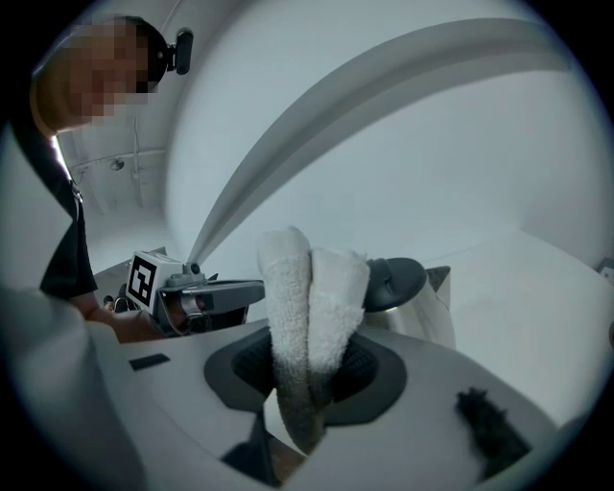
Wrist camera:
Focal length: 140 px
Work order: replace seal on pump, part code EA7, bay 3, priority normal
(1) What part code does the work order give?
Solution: The part code is EA7.
(2) how far away is the spot at (292, 210) from the camera in this shot
Reply in plain English.
Solution: About 27.3 inches.
(3) the spot at (307, 277) vs the spot at (355, 238), which is further away
Reply in plain English.
Solution: The farther one is the spot at (355, 238).
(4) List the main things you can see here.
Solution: There is a person, a kettle with a dark lid, a device with a black-and-white marker, two fuzzy pale gripper fingers and a dark irregular object on the right.
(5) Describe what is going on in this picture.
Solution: A fisheye view shows two pale, fuzzy gripper fingers pointing over a light surface, with a kettle just behind them. On the left, a person in a dark top with something strapped to their head leans in near a device carrying a black-and-white square marker. The walls and ceiling around them are white.
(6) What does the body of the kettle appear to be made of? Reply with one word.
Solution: Metal
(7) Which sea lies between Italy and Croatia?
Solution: The Adriatic Sea lies between Italy and Croatia.
